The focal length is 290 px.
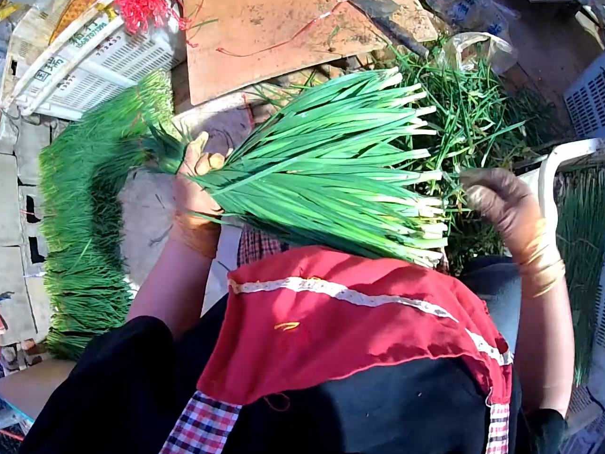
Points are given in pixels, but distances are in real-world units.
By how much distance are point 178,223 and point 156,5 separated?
53.0cm

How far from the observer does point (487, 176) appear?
276mm

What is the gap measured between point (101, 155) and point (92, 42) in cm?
42.5

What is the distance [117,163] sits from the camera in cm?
81.7

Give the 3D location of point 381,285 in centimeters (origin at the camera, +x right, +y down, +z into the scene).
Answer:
(5.8, 4.2, 20.3)

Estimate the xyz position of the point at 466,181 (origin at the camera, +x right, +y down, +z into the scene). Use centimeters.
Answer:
(19.7, -4.9, 30.2)

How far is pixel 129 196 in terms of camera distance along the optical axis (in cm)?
87.1

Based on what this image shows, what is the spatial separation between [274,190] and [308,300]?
0.164 m

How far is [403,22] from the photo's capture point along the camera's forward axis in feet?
1.482

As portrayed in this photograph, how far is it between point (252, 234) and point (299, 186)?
0.350 feet

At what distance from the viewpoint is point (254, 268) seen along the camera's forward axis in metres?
0.227

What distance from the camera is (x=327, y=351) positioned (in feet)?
0.491

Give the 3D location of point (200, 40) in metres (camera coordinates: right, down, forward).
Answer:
(-0.224, -0.440, 0.550)

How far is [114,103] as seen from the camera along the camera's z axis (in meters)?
0.785

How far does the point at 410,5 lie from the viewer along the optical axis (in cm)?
44.4

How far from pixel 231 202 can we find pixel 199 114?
0.624 m

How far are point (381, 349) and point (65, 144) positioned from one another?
4.218ft

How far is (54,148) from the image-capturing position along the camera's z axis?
2.832 feet
